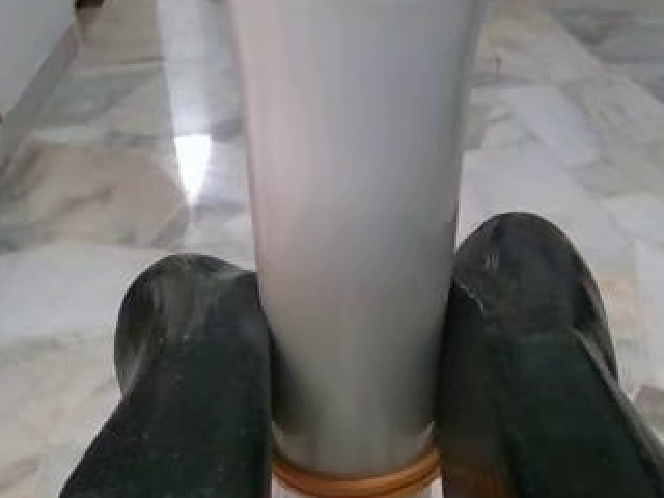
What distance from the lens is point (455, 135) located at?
7.6 cm

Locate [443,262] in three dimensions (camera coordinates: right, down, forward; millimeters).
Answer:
(11, 1, 84)

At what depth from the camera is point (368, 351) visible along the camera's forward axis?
0.280ft

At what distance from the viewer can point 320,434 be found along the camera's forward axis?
91 millimetres

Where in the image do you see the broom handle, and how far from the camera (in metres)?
(349,171), 0.073 metres

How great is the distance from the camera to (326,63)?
6.7 centimetres

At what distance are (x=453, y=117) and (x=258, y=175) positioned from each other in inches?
0.73

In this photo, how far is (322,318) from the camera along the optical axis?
0.272 ft

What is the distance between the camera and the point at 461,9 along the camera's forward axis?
0.224 ft

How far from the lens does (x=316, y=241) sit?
78 millimetres

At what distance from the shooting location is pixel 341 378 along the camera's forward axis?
87mm

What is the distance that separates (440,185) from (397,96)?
0.012 meters

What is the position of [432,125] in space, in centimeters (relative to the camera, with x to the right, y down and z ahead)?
(0.8, -1.1, 7.3)

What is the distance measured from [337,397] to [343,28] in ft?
0.131
